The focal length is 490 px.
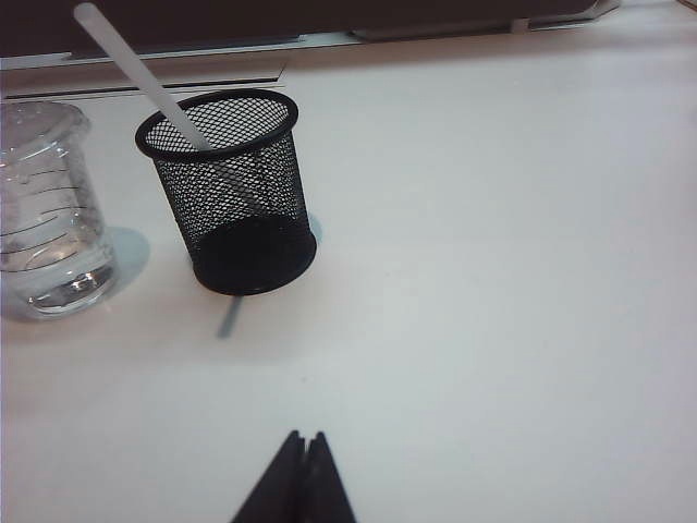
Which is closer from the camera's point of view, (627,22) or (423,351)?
(423,351)

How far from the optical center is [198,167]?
0.26m

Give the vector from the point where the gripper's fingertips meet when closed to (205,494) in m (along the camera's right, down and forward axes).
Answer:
(-0.055, 0.062, 0.116)

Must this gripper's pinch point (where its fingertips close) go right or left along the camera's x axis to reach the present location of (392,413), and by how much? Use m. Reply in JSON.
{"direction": "right", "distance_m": 0.027}

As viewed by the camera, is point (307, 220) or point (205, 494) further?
point (307, 220)

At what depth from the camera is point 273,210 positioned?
294 millimetres

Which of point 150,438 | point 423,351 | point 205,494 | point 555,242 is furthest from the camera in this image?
point 555,242

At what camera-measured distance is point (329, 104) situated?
55.1cm

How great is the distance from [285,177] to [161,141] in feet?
0.24

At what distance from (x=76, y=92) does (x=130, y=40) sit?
0.14 meters

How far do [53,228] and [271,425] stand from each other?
6.55 inches

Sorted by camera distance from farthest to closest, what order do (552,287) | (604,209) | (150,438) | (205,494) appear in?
1. (604,209)
2. (552,287)
3. (150,438)
4. (205,494)

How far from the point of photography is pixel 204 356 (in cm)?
27.3

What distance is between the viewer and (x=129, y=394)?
10.10 inches

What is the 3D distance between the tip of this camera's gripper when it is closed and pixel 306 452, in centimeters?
13.5

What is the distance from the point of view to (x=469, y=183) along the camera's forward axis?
0.39 m

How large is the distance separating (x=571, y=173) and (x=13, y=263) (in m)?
0.39

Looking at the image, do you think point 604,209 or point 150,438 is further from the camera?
point 604,209

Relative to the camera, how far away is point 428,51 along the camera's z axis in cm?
66.7

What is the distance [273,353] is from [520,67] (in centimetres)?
49.1

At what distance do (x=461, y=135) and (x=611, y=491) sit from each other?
33.6 cm

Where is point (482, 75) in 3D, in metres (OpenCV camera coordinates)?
(0.150, -0.215, 0.580)

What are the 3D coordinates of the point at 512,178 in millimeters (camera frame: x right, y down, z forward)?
(125, -65, 394)

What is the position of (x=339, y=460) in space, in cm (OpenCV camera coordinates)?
(-0.7, 8.8, 21.9)

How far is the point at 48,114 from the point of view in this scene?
0.28 metres

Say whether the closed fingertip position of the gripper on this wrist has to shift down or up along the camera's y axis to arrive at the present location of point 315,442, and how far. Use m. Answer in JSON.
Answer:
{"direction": "down", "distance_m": 0.043}

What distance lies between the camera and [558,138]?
1.445ft
